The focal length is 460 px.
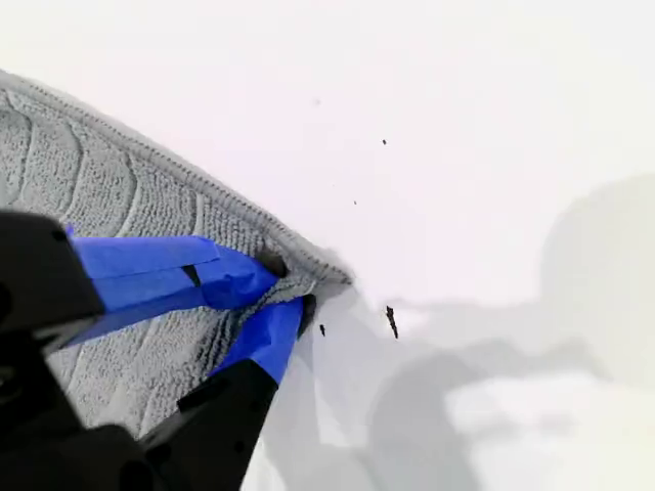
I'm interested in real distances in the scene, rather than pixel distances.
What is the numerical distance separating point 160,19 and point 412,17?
0.310ft

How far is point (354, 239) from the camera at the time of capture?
0.15 metres

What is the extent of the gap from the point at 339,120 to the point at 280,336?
0.07 metres

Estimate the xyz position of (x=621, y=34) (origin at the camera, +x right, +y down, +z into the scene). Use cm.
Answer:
(7.7, -5.5, 12.2)

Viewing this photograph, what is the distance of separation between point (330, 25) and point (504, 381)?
12.2 cm

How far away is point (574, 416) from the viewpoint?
129 millimetres

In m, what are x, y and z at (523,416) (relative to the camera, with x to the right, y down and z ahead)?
(0.055, 0.049, 0.133)

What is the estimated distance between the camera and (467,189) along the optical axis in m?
0.14

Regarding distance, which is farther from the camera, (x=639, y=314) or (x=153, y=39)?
(x=153, y=39)

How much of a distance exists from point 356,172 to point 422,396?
73 millimetres

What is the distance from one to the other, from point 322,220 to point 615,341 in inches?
3.55

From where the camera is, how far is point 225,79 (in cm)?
16.3

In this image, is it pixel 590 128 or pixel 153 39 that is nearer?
pixel 590 128

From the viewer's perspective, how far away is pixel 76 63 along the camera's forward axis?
186 mm

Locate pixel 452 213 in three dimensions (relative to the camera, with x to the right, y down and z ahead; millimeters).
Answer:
(36, -9, 137)

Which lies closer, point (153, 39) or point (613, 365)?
point (613, 365)

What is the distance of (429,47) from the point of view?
139 mm

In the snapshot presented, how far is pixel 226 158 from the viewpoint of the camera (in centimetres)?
16.3

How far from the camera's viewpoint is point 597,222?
125mm

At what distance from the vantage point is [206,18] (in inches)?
6.50

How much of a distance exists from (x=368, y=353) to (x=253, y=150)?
0.08 m
